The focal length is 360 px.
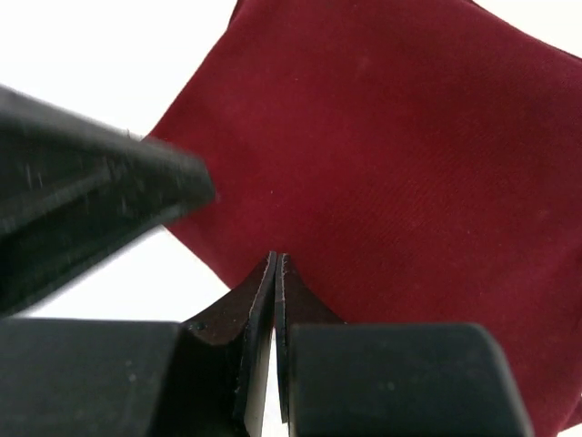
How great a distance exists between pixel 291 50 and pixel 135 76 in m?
0.123

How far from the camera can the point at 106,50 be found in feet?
0.820

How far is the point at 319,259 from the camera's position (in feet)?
0.516

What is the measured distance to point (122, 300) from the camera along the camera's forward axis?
0.227 meters

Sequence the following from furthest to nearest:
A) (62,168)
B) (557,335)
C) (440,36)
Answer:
(440,36) > (557,335) > (62,168)

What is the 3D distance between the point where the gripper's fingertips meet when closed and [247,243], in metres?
0.021

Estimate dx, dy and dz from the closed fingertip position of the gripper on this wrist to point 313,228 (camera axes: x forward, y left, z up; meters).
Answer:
(0.011, -0.016, 0.015)

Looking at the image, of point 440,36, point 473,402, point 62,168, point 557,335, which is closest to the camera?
point 473,402

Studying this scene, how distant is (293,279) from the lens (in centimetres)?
11.2

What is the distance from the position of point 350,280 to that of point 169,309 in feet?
0.401

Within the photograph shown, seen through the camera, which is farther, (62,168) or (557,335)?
(557,335)

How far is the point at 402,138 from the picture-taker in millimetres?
158

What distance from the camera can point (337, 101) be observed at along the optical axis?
17.0cm

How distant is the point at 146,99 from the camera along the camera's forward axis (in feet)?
0.777

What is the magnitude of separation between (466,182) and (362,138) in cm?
4.8

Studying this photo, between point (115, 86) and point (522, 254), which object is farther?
point (115, 86)

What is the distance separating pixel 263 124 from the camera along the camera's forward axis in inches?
7.06

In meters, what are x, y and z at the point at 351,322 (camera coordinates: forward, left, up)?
(0.150, -0.025, -0.042)

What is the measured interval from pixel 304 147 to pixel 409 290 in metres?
0.081

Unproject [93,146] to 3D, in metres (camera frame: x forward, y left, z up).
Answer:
(0.102, 0.057, 0.022)

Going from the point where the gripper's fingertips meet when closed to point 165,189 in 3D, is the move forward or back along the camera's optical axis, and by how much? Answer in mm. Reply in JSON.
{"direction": "back", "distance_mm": 30}

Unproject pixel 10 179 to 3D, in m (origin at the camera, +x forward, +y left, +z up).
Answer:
(0.095, 0.076, 0.012)

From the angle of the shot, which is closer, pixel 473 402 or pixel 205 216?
pixel 473 402

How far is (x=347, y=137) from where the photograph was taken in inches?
6.52

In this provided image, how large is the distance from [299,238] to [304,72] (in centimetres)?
8.4

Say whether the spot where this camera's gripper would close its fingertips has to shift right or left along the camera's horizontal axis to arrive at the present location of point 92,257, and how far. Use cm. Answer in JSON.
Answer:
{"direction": "left", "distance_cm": 5.7}

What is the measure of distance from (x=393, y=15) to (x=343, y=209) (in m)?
0.092
